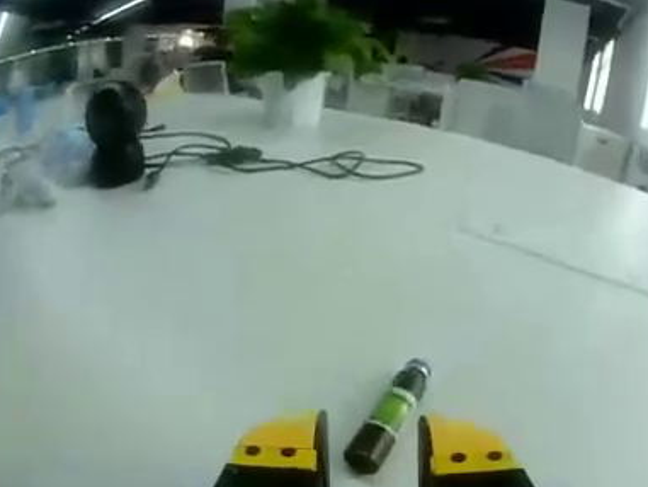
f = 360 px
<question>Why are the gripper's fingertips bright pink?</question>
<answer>They're yellow and black, not pink.</answer>
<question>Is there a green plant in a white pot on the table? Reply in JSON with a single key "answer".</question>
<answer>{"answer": "yes"}</answer>
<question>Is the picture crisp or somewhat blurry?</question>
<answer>Somewhat blurry.</answer>
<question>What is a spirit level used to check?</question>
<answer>A spirit level is used to check whether a surface is perfectly horizontal or vertical.</answer>
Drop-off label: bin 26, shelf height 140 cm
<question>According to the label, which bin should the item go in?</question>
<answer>The item should go in bin 26.</answer>
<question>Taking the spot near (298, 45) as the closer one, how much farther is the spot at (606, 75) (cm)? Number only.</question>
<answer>271.7</answer>
